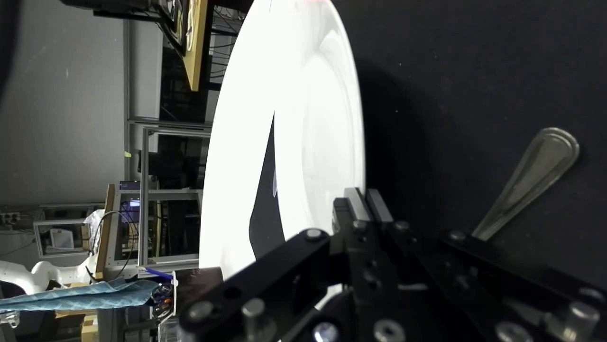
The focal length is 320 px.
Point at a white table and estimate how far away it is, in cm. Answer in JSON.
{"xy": [233, 166], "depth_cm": 64.3}
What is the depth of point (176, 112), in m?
4.178
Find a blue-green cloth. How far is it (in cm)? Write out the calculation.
Position in the image: (80, 296)
Edge pixels: (79, 287), (80, 310)
Size in pixels = √((80 - 79)² + (310 - 287)²) = 23 px
Physical size ≈ 9.8 cm
Depth = focal length · physical size / size in pixels = 320 · 9.8 / 23 = 136.3 cm
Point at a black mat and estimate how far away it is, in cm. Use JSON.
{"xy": [474, 71], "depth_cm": 17.0}
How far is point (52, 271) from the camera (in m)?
2.154
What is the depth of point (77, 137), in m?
3.774
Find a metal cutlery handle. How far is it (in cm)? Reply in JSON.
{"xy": [525, 180], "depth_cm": 14.5}
